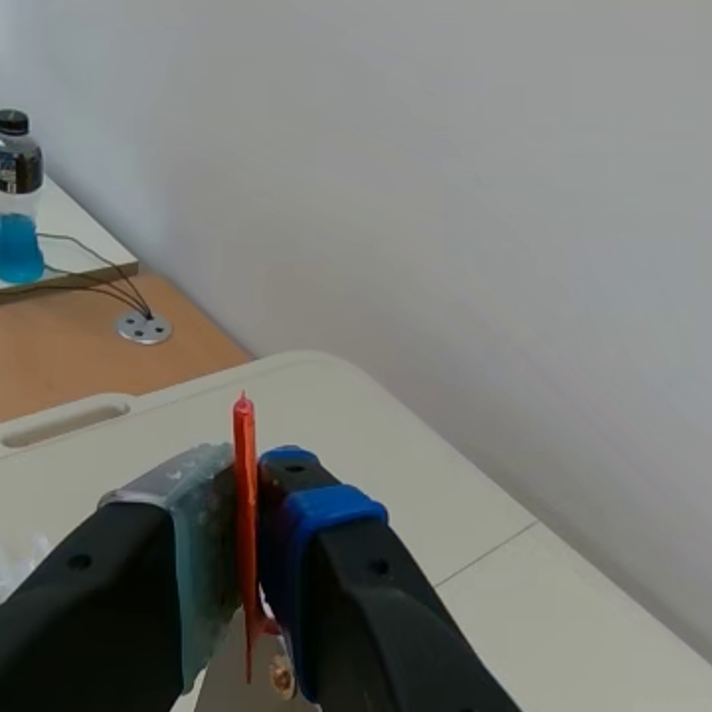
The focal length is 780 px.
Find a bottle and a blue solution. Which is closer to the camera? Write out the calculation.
Bottle: pixel (14, 161), depth ~ 95.6 cm
Blue solution: pixel (14, 256), depth ~ 105.7 cm
Comparison: 95.6 < 105.7
Closer to the camera: bottle
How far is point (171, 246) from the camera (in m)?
1.14
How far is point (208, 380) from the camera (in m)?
0.67
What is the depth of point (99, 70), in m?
1.12
